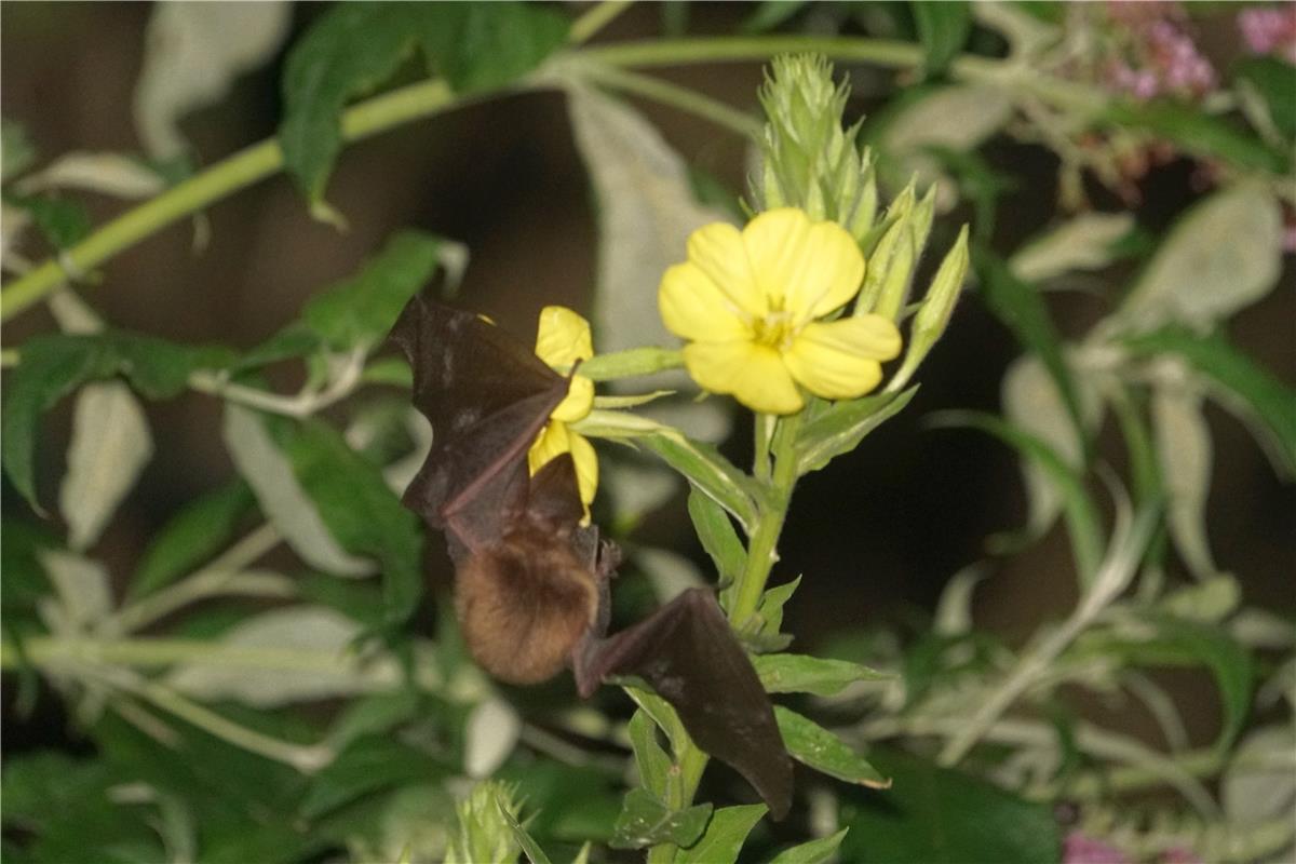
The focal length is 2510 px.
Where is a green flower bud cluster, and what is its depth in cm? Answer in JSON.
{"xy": [853, 202], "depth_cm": 65.4}
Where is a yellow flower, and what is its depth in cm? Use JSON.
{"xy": [773, 311], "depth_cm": 63.1}
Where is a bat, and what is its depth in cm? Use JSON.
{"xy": [558, 554], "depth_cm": 63.0}
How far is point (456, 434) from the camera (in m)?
0.642
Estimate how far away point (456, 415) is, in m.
0.645
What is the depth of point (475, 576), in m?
0.636
